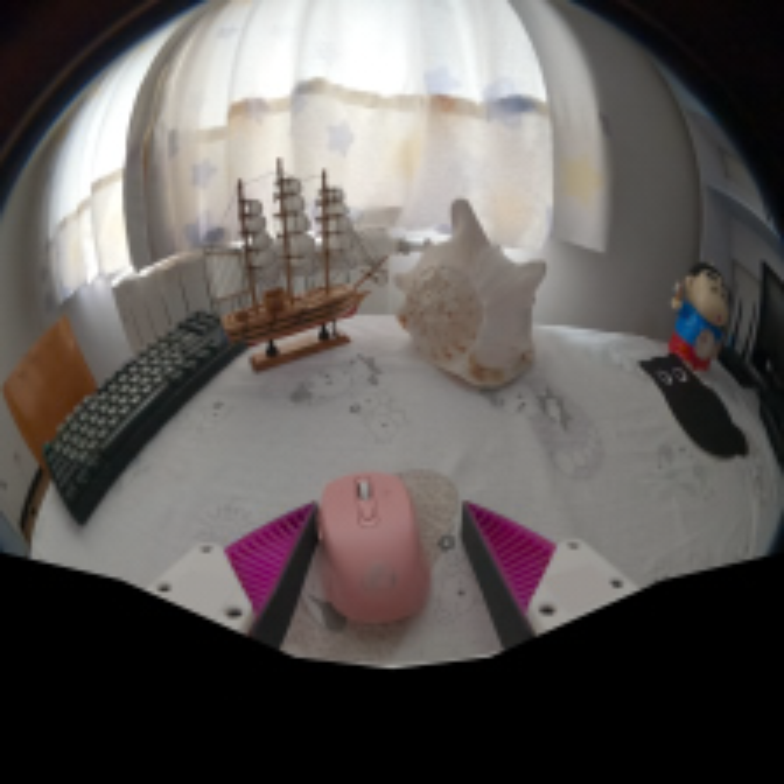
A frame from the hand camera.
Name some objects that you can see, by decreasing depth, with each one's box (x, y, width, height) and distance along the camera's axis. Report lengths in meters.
- wooden model ship: [217, 161, 171, 210]; 0.317 m
- white seashell: [396, 200, 150, 188]; 0.300 m

